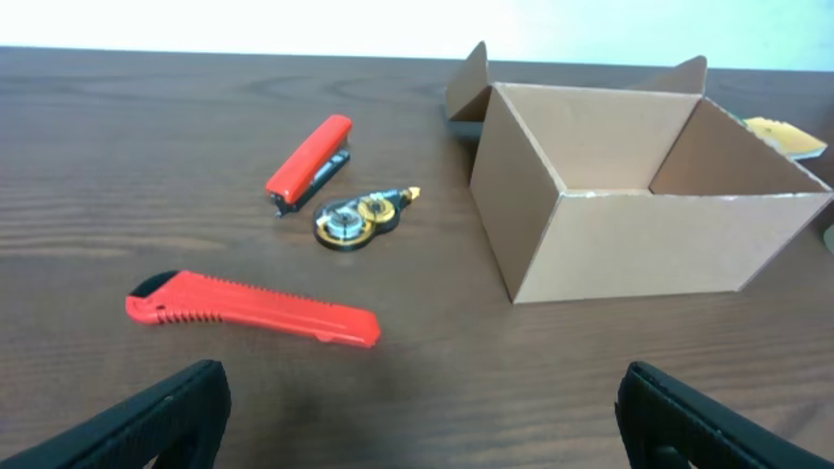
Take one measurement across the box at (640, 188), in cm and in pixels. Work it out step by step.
Real size: about 16.8 cm
Edge pixels: (634, 86), (647, 294)
Size in pixels = sqrt((647 - 634)^2 + (294 - 86)^2) = 208 px
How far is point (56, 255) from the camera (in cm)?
27.7
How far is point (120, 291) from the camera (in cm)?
26.3
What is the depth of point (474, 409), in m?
0.24
